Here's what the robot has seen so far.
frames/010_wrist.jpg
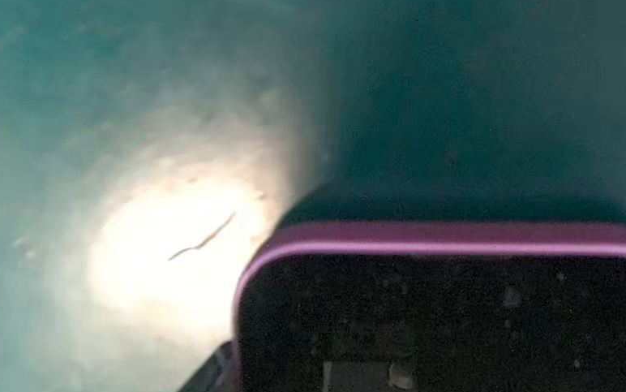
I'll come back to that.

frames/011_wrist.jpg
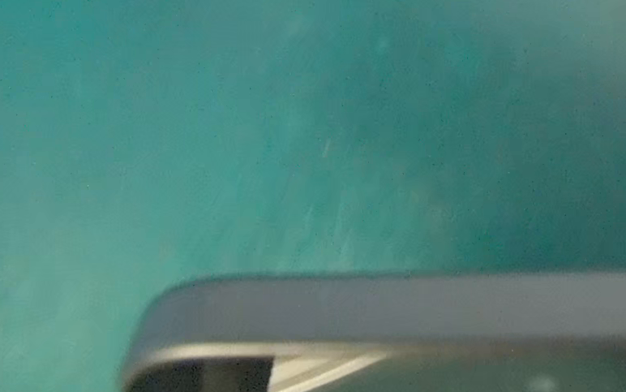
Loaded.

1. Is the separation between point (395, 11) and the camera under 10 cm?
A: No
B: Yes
A: No
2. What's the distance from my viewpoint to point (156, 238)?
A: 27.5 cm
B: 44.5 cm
A: 27.5 cm
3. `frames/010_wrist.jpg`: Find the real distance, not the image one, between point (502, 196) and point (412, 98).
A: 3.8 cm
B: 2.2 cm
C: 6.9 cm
B: 2.2 cm
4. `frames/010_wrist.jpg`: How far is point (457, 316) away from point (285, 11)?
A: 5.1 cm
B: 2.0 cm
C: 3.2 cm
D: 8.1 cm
A: 5.1 cm
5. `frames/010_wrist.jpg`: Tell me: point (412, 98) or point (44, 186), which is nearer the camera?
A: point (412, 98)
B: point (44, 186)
A: point (412, 98)
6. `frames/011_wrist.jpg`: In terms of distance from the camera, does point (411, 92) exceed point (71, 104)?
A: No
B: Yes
A: No
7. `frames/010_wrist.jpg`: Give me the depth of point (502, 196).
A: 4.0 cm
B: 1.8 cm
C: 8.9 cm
C: 8.9 cm
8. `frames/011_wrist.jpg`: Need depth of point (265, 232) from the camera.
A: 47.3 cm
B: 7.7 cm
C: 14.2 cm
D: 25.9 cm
D: 25.9 cm
